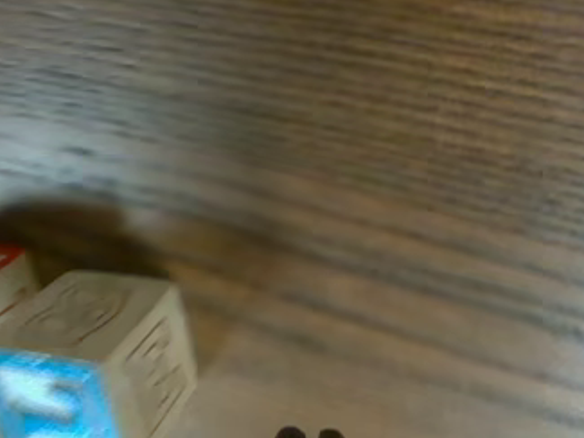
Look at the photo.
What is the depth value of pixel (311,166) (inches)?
roughly 4.2 inches
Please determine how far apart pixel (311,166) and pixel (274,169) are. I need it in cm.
roughly 0.7 centimeters
